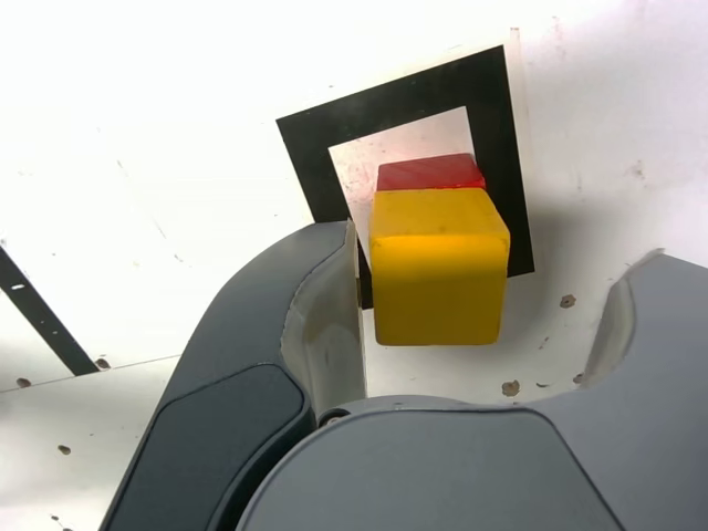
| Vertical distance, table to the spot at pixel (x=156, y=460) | 15.4 cm. |
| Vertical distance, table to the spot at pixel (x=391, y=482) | 15.9 cm. |
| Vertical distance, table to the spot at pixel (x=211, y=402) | 14.4 cm. |
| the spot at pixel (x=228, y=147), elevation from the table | 0.0 cm. |
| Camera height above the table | 19.3 cm. |
